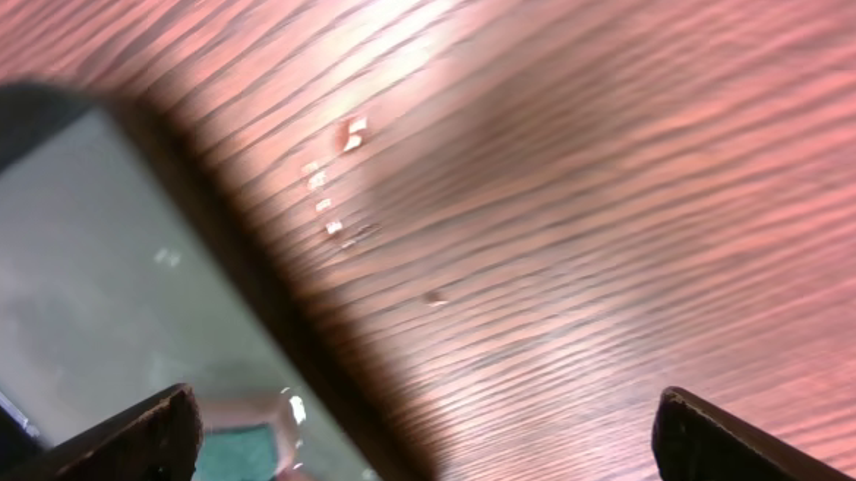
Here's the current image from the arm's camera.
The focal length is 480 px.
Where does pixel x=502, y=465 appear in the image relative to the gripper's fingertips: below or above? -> In the image, pixel x=502, y=465 is below the gripper's fingertips.
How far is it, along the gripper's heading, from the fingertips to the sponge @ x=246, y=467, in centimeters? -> About 7.9 centimeters.
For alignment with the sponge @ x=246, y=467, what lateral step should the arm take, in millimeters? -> Approximately 81 millimeters to the left.
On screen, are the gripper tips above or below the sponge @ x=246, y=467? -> In the image, the gripper tips are above the sponge @ x=246, y=467.
